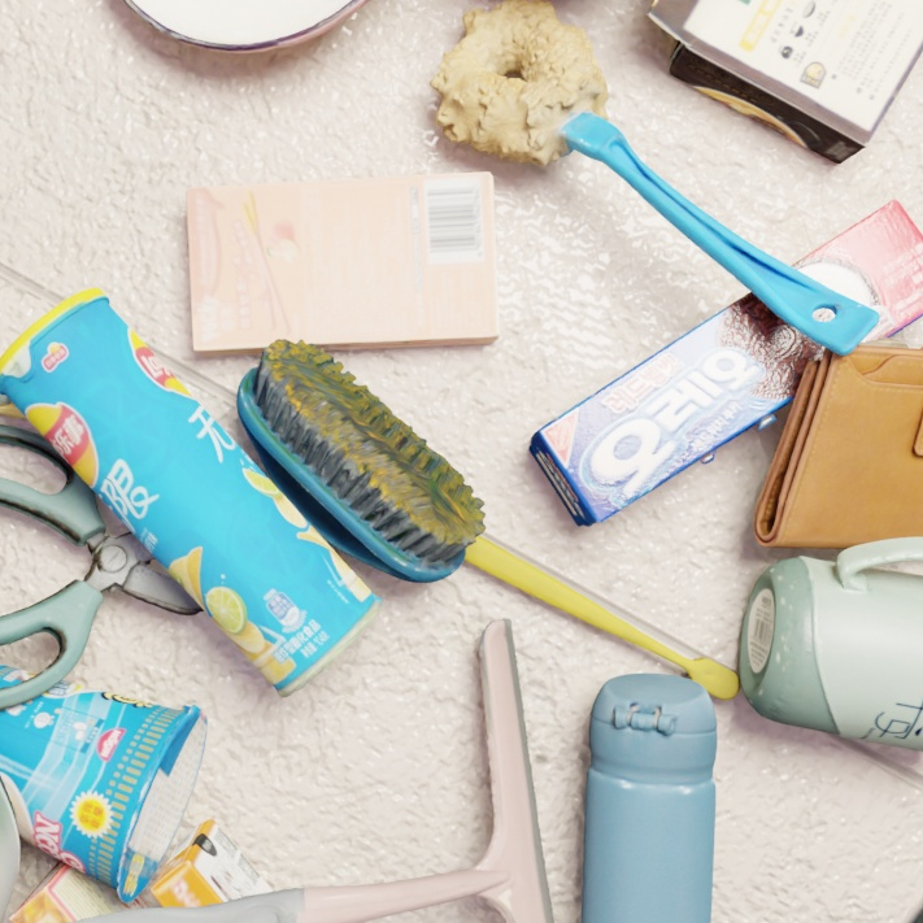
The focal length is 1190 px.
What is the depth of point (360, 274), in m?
0.598
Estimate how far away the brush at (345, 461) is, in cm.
59.3
